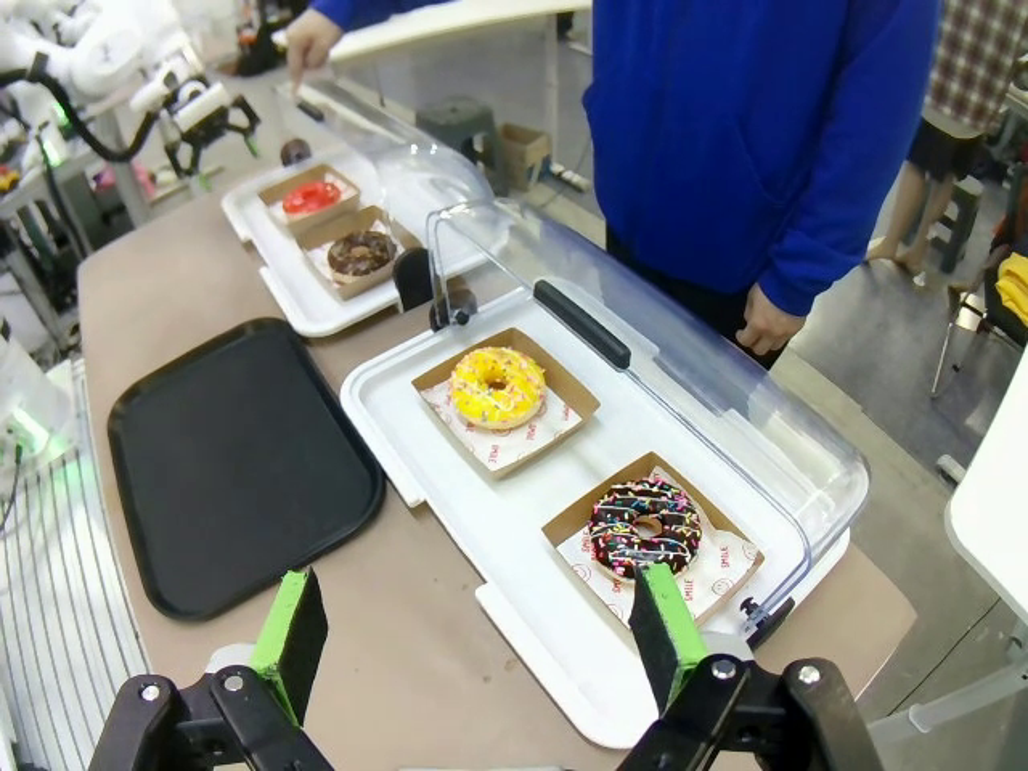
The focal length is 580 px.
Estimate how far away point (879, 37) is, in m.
0.378
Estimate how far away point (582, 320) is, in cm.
37.6
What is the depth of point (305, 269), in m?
0.748
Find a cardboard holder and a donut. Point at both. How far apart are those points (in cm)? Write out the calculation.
Cardboard holder: at (562, 381), depth ≈ 57.4 cm
Donut: at (651, 501), depth ≈ 46.4 cm
Difference across the image ≈ 12.0 cm
Depth difference = 57.4 - 46.4 = 11.0 cm
Distance = √(difference across the image² + depth difference²) = √(12.0² + 11.0²) = 16.3 cm
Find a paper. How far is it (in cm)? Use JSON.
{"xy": [498, 448], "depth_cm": 54.4}
